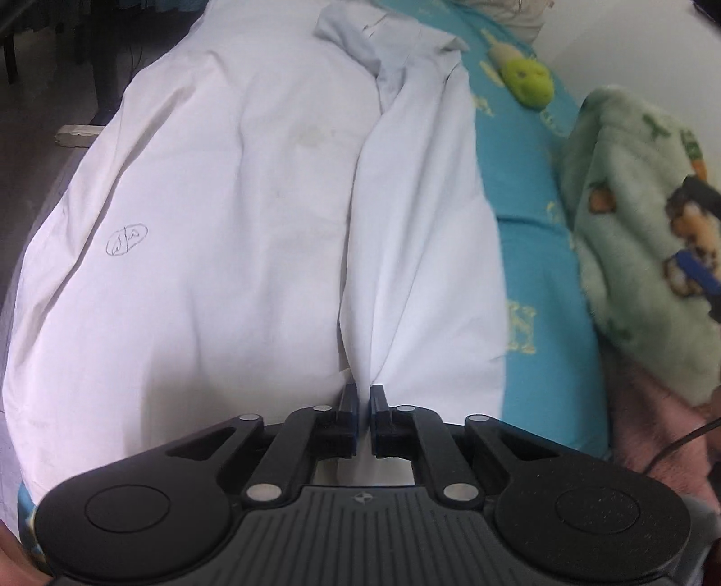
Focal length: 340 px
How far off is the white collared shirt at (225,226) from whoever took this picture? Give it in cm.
17.0 cm or so.
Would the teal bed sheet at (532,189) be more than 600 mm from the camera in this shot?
Nope
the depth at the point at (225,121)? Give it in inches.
7.6 in, roughly.
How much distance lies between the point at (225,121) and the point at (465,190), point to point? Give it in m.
0.188 m or so.
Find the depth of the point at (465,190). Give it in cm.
24.5 cm.
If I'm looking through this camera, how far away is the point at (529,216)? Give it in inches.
It's 12.5 in away.
